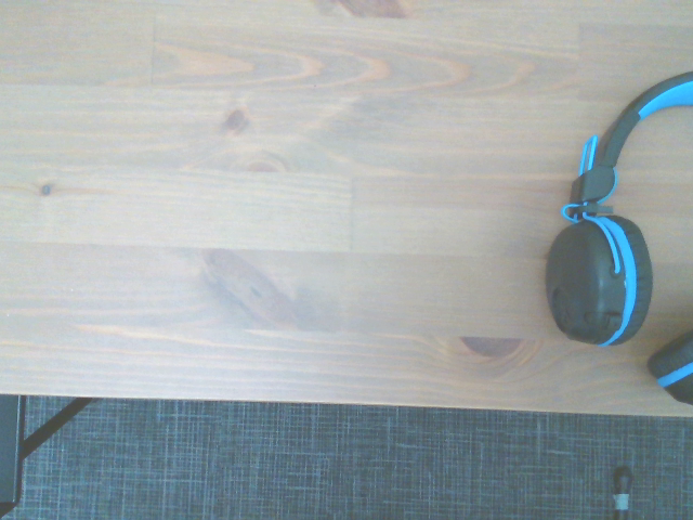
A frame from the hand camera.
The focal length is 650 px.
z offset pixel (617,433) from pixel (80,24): 71 cm
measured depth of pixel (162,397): 37 cm
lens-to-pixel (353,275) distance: 38 cm
